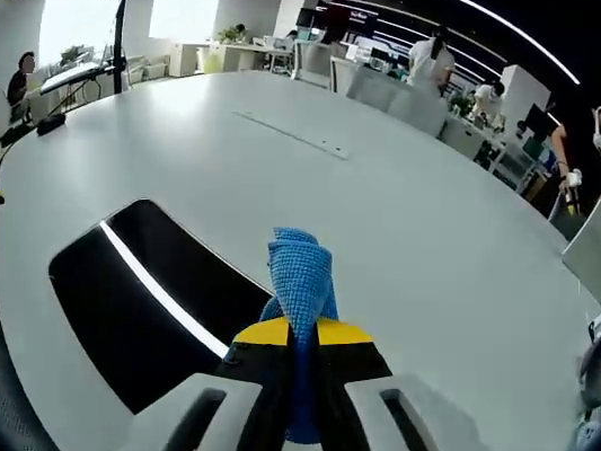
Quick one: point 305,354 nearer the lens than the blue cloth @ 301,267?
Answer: yes
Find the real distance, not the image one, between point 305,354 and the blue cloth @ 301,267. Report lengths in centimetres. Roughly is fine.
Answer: around 4cm
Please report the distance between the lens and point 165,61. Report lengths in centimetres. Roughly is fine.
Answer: around 338cm
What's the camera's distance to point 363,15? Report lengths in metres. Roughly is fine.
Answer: around 1.93m
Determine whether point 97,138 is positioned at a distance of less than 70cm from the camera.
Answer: yes
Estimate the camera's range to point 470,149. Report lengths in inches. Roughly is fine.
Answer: around 82in
